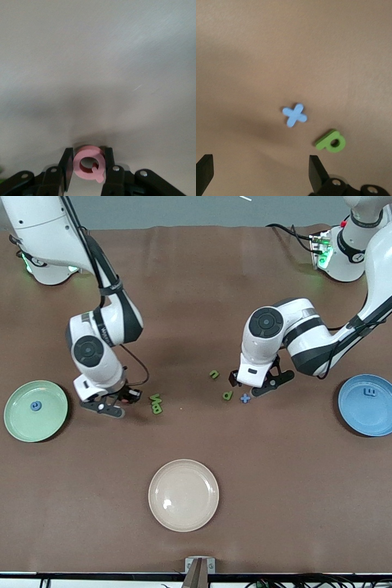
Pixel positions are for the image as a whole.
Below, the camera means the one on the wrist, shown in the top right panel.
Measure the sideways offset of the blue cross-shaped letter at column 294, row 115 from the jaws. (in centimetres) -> Right: 3.8 centimetres
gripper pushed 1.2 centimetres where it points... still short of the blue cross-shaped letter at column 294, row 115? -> Yep
